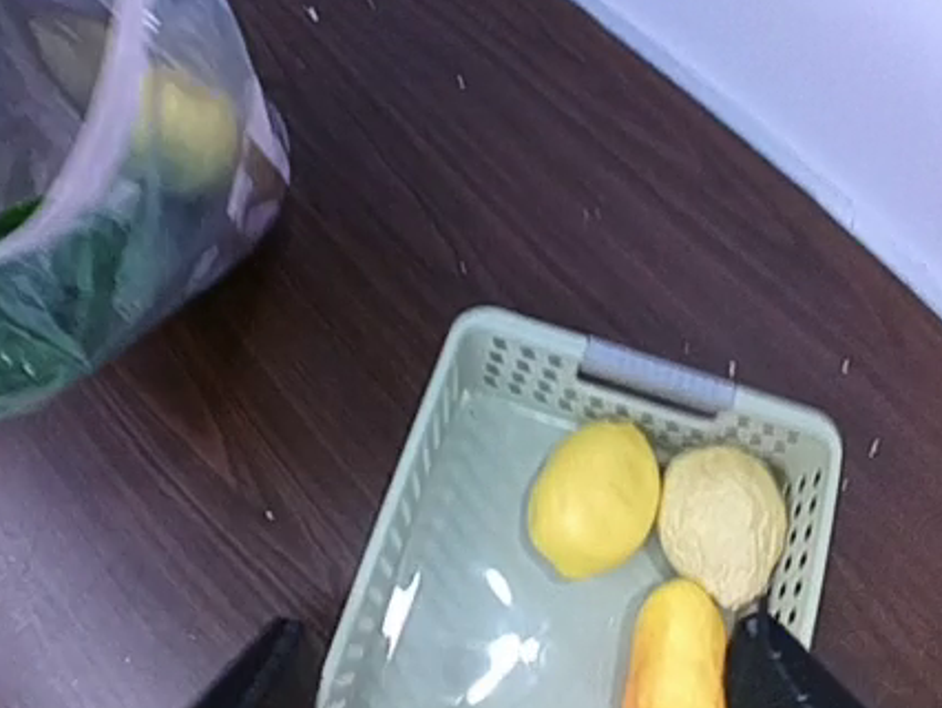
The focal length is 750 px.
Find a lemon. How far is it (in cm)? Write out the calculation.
Location: (593, 505)
Opposite edges: (540, 549), (652, 448)
Size in the image = √((652 - 540)² + (549 - 448)²) = 151 px
True size ≈ 7.7 cm
Depth = focal length · true size / size in the image = 750 · 7.7 / 151 = 38.2 cm
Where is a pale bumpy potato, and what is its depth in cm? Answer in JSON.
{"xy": [719, 505], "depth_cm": 34.6}
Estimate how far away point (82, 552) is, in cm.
35.4
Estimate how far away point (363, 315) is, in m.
0.447
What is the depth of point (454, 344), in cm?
35.6
